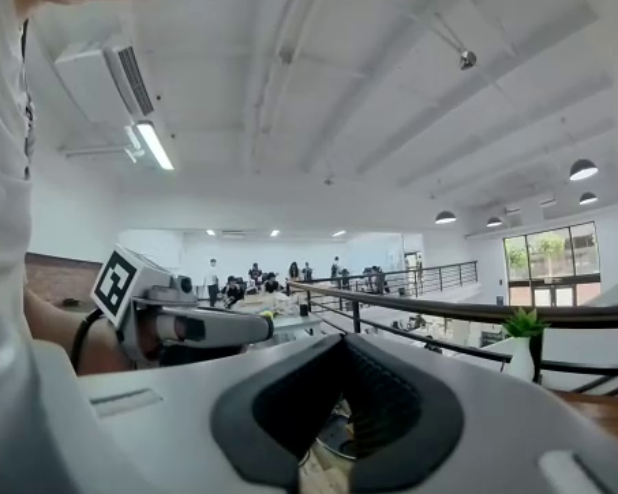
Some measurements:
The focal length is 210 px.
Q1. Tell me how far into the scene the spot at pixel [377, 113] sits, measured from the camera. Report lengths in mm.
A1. Roughly 3109 mm.

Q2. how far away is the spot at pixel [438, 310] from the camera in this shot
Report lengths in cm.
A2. Looks like 99.3 cm.

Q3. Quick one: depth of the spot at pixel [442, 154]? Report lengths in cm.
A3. Maybe 413.5 cm.

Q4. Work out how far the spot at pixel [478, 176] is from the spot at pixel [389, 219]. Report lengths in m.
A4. Close to 3.002 m.

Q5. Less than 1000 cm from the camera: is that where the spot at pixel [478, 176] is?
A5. yes

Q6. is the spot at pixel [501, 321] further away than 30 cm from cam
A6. yes

